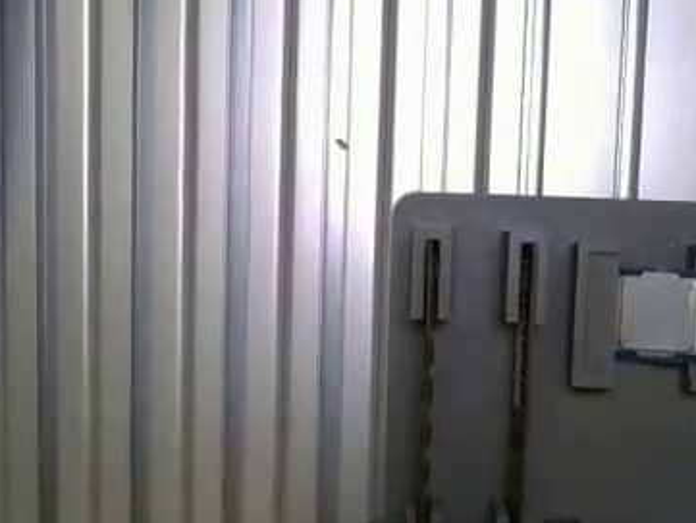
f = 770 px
The depth at pixel column 577, row 466 is thirty centimetres.
Looking through the camera, the ram at pixel column 428, row 404 is about thirty centimetres away.
A straight line from the ram at pixel column 428, row 404 to pixel column 382, row 143 would be eleven centimetres long.
From the look of it, pixel column 382, row 143 is thirty-two centimetres from the camera.
The holder at pixel column 654, row 498 and pixel column 465, row 398 sit about nine centimetres from each other.
From the lens, the holder at pixel column 654, row 498 is about thirty centimetres away.
Relative to the camera, pixel column 465, row 398 sits at a depth of thirty centimetres.
